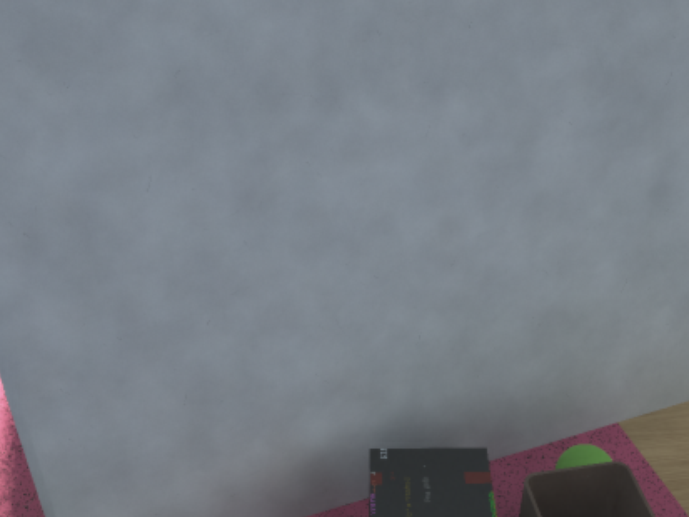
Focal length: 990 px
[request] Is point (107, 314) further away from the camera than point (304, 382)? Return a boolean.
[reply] false
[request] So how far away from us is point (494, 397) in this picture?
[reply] 69.7 cm
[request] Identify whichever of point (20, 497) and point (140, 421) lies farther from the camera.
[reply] point (20, 497)
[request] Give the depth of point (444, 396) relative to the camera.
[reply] 67.6 cm
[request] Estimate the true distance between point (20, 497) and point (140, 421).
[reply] 18.7 cm
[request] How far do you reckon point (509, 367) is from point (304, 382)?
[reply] 15.4 cm
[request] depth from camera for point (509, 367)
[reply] 68.4 cm
